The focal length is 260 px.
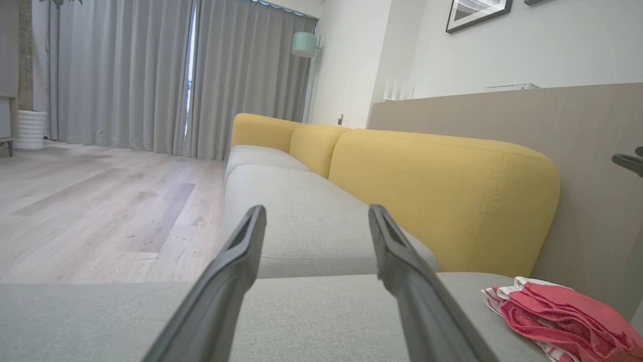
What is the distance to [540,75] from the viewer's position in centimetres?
113.4

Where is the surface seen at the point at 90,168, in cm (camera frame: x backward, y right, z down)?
(-200.0, -186.3, -10.3)

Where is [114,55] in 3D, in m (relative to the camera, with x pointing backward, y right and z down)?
(-2.834, -2.329, -1.412)

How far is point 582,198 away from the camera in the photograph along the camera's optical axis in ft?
2.385

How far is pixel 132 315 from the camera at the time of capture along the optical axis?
0.270m

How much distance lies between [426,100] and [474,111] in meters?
0.322

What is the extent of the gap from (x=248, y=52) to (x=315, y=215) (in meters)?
3.185

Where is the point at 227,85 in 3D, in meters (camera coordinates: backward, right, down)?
(-3.283, -1.186, -1.209)

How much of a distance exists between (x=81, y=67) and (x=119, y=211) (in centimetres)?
252.0

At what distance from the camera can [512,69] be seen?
1256 millimetres

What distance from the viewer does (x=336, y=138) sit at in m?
1.711

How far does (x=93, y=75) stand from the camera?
9.172 ft

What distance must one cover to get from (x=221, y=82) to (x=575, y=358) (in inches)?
143.74

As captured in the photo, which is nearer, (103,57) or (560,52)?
(560,52)

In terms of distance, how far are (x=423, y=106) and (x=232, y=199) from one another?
109.1cm

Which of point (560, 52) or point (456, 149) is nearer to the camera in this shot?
point (456, 149)

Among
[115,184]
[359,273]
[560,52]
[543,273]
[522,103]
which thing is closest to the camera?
[359,273]

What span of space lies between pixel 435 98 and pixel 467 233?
853 millimetres

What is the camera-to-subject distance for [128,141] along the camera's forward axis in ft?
9.982

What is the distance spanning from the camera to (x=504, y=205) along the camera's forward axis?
67.5cm

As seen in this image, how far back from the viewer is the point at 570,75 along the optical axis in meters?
1.027

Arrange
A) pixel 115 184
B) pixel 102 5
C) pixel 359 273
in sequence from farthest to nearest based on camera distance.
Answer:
pixel 102 5 > pixel 115 184 > pixel 359 273
